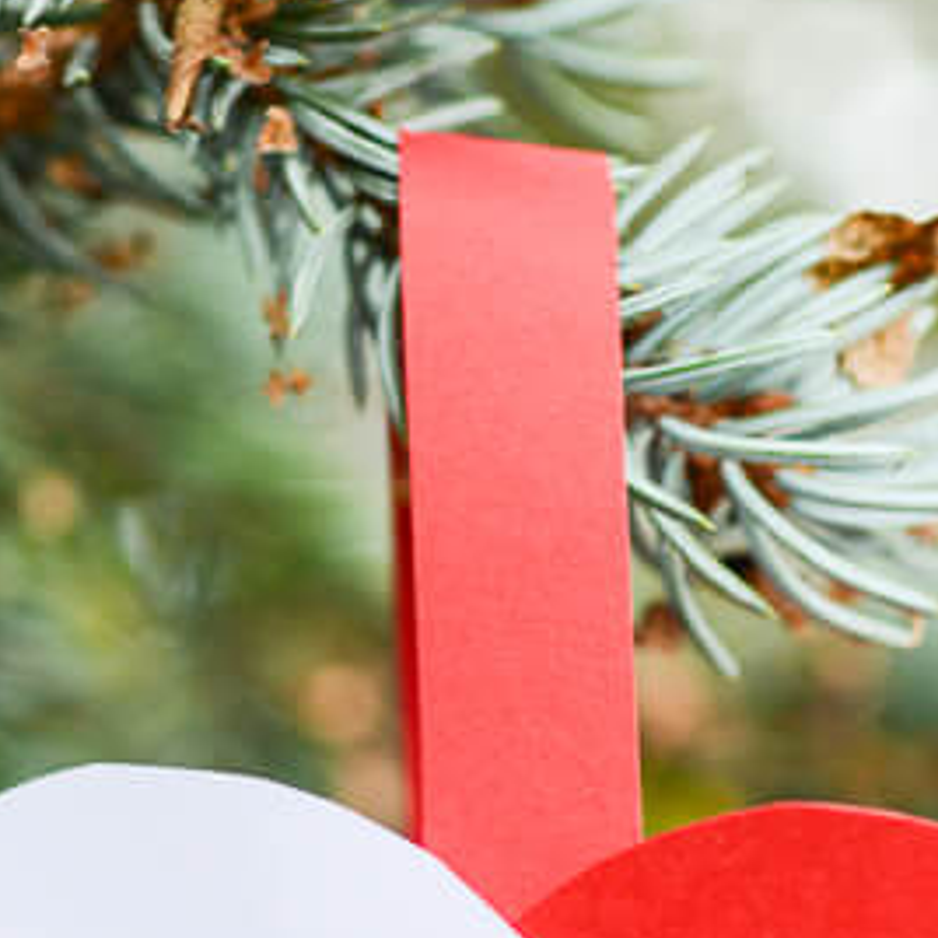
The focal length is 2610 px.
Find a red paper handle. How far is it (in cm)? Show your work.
Location: (512, 516)
Edges: (498, 145), (526, 908)
Span in pixels = sqrt((526 - 498)**2 + (908 - 145)**2) = 764 px
Actual span ~ 7.5 cm
Distance from the camera = focal length * actual span / span in pixels = 2610 * 7.5 / 764 = 25.6 cm
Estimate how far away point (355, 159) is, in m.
0.259
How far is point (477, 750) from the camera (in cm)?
25.4
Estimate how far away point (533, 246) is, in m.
0.254
